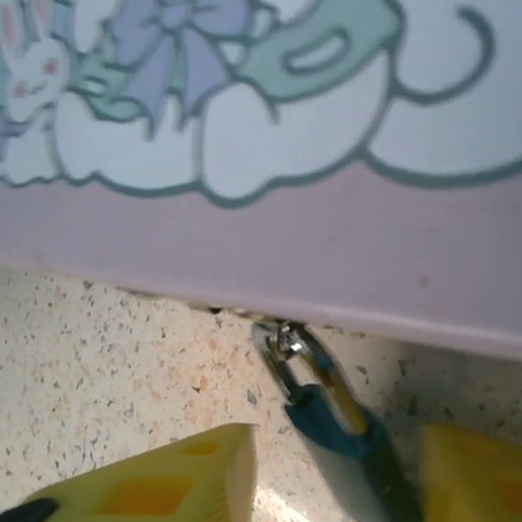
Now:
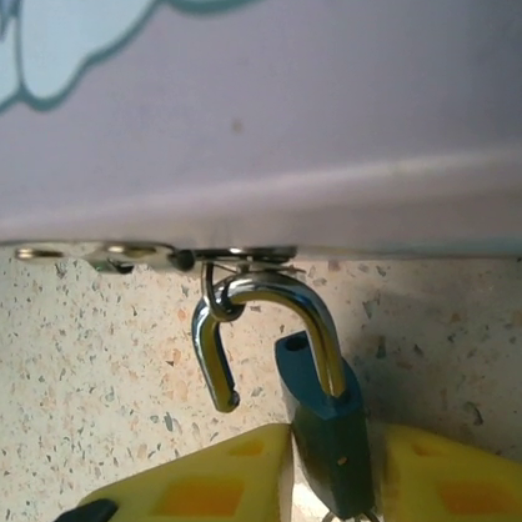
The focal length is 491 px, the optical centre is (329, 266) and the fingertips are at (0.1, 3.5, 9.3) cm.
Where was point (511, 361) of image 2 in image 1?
out of view
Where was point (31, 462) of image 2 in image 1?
[37, 466]
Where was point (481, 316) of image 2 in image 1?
[513, 390]
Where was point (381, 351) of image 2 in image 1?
[412, 409]
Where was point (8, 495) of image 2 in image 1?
[8, 494]
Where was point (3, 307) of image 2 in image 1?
[21, 308]
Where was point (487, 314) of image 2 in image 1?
[519, 389]
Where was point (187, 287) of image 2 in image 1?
[221, 320]
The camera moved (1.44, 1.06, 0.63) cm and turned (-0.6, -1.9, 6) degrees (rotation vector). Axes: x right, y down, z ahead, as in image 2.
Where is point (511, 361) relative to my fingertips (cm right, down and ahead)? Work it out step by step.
Match in image 1: out of view, so can't triangulate
Depth by eye ≈ 8.7 cm
Right of the camera = (x - centre x) * depth / focal length = (511 - 329) * 8.7 / 491 = 3.2 cm
Down from the camera = (y - centre y) * depth / focal length = (361 - 266) * 8.7 / 491 = 1.7 cm
Offset = (right, down, depth) - fingertips = (3.2, 1.7, 8.7) - (0.1, 3.5, 9.3) = (3.1, -1.8, -0.6) cm
Is that point where the fingertips would close? maybe
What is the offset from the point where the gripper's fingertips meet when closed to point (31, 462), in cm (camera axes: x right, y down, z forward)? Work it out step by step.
Match in image 1: (37, 466)
Lens distortion: small
Corrected for the turn = (37, 466) rotated by (0.6, 1.9, -6) degrees = (81, 484)
Shift in x = 81 - 31 = 50 px
Pixels from centre = 81 - 329 = -248 px
Depth = (focal length * move right - pixels from centre * move ahead) / shift = (491 * 1.44 - (-248) * 0.63) / 50 = (707.04 - (-156.24)) / 50 = 863.28 / 50 = 17.3 cm
Right of the camera = (x - centre x) * depth / focal length = (31 - 329) * 17.3 / 491 = -10.5 cm
Down from the camera = (y - centre y) * depth / focal length = (462 - 266) * 17.3 / 491 = 6.9 cm
Offset = (right, down, depth) - fingertips = (-10.5, 6.9, 17.3) - (0.1, 3.5, 9.3) = (-10.6, 3.4, 8.0) cm
Is that point where the fingertips would close? no
